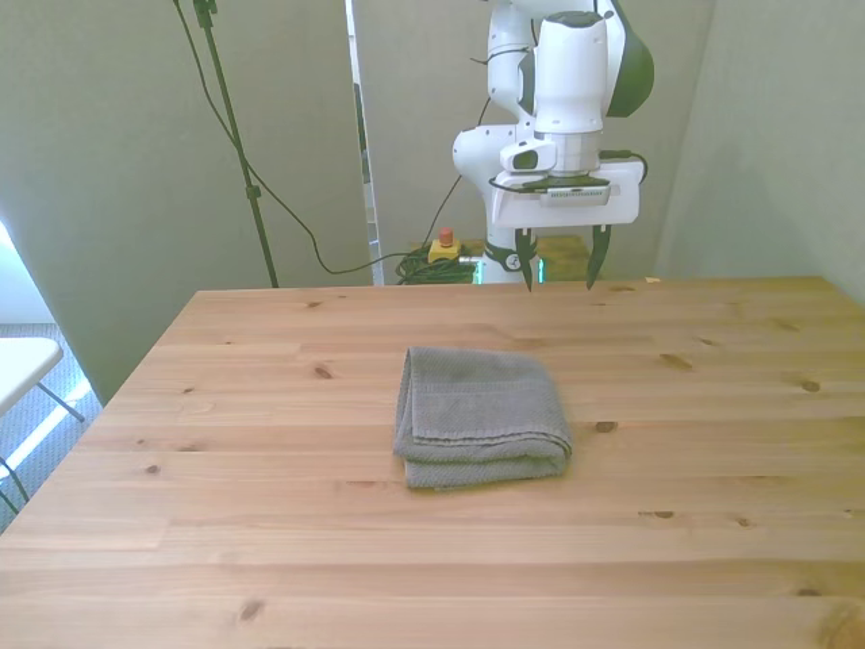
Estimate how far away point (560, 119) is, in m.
0.648
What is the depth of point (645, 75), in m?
0.699
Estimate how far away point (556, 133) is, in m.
0.654
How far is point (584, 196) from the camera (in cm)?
70.9
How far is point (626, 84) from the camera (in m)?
0.699
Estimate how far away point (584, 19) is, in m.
0.609
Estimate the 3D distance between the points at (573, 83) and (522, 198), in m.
0.151
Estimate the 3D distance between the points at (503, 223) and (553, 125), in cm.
13.9
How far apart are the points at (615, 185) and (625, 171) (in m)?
0.021
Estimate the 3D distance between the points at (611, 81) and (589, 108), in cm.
9.4
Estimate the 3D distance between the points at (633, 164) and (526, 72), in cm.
18.2
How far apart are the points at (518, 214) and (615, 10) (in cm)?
32.8
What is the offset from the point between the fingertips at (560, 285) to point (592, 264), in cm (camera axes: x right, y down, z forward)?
3.9, -2.9, -2.8
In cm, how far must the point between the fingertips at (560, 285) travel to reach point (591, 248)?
7.0
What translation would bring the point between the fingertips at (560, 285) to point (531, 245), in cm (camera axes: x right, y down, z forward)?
-4.9, -5.4, -3.8
